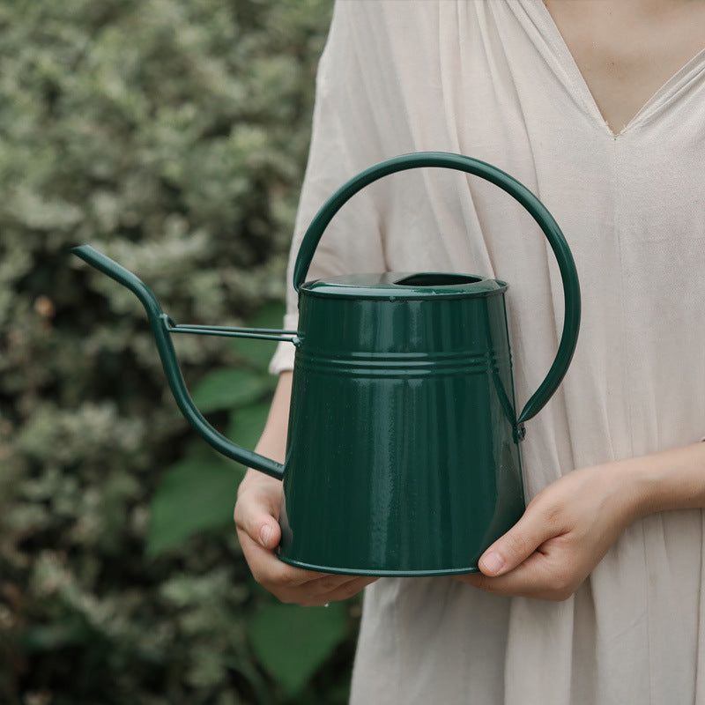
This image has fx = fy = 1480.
**Question:** At what distance from the camera does the watering can handle seen at (518, 196) appear, in metres? Answer in JSON.
**Answer:** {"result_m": 0.995}

**Question:** How far does the camera sit from the long curved spout, in metres? Answer in JSON.
**Answer:** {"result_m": 1.080}

**Question:** Estimate the true distance between the can's bottom rim seen at (382, 571) and the watering can lid seen at (404, 285). In metres, please. Answer in JSON.
**Answer:** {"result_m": 0.195}

**Question:** Distance between the long curved spout seen at (174, 365) and the watering can handle seen at (518, 196) please
In metres, please. Answer in JSON.
**Answer:** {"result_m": 0.280}

**Question:** Estimate the camera's range to the can's bottom rim. In metres, please. Answer in JSON.
**Answer:** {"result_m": 0.989}

**Question:** Judge whether the watering can lid lies more than 2 m away from the camera. Answer in JSON.
**Answer:** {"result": false}

